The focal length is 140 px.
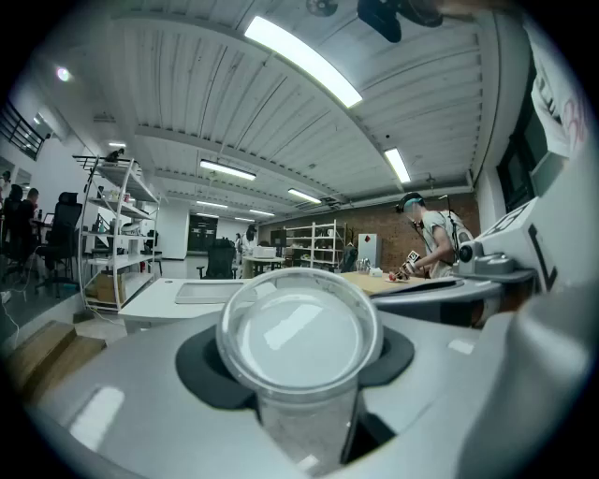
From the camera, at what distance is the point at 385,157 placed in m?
1.65

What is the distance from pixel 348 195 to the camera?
3.40 meters

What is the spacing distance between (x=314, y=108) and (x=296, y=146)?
69.3 cm

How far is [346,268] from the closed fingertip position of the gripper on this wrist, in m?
2.00

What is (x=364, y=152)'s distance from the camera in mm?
1729

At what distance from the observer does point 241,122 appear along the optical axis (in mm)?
1325

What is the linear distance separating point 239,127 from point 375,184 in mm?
2679

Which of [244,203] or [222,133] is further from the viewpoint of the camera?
[244,203]

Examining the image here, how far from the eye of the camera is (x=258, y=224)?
193.16 inches

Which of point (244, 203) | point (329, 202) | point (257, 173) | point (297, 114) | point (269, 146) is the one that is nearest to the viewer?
point (297, 114)

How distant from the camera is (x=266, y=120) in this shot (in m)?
1.32

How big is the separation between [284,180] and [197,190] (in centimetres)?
276.2

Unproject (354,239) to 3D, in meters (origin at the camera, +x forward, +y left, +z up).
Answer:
(3.375, -1.384, -0.054)

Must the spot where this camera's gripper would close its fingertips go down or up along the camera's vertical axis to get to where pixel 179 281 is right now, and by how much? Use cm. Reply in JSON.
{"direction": "down", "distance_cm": 17.2}

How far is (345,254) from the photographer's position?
3067 millimetres

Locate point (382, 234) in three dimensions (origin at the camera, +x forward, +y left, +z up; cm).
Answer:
(289.7, -187.7, 7.8)

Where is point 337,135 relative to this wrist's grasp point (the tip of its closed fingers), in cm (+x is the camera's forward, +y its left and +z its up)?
(138.2, -47.2, 133.1)

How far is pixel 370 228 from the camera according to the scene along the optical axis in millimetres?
3123

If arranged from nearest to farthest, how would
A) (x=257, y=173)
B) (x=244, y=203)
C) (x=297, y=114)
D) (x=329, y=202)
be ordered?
(x=297, y=114) < (x=257, y=173) < (x=329, y=202) < (x=244, y=203)

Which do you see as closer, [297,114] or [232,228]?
[297,114]

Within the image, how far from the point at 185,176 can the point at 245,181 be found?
1.40 metres

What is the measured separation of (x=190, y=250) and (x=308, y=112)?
505.2 centimetres

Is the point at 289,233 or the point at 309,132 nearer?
the point at 309,132

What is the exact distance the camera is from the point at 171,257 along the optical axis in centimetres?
368.5

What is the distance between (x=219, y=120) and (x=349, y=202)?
3044 millimetres

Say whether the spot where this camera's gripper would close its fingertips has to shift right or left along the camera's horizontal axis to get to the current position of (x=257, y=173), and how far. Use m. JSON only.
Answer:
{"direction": "left", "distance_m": 0.827}

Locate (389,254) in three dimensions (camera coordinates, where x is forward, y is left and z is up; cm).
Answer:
(271.9, -196.0, -34.9)
